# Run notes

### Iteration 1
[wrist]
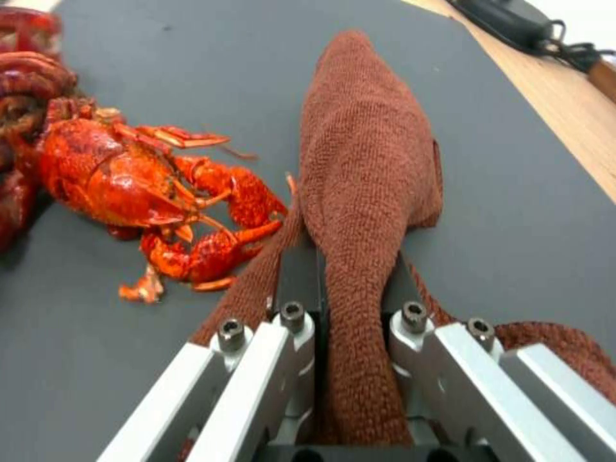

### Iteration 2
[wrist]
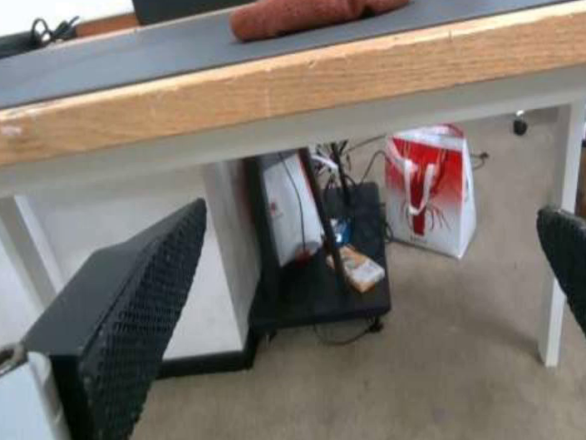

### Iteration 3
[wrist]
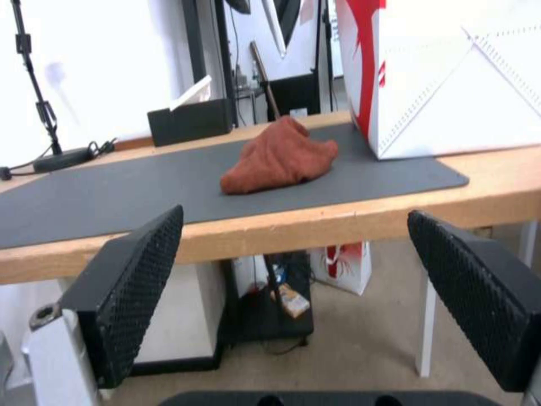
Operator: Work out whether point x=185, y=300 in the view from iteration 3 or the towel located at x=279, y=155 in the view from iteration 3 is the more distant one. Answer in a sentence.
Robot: Point x=185, y=300 in the view from iteration 3 sits farther back.
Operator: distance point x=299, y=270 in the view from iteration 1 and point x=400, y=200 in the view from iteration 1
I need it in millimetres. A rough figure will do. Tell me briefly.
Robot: ~40 mm
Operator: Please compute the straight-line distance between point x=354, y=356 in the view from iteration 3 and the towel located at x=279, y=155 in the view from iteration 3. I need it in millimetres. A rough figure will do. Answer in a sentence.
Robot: It comes to 995 mm.
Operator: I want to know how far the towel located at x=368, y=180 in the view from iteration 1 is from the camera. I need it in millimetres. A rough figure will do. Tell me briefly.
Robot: About 108 mm from the camera.
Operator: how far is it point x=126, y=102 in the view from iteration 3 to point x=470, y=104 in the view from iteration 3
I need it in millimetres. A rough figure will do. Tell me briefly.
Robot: approx 913 mm
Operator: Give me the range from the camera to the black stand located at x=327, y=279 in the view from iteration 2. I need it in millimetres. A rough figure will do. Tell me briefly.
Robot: 1289 mm, roughly.
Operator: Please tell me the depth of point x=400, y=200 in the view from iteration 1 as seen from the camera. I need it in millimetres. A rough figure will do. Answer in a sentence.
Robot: Point x=400, y=200 in the view from iteration 1 sits about 110 mm away.
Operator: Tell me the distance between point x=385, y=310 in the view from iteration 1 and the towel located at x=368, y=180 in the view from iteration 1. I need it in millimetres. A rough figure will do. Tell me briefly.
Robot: Just about 34 mm.
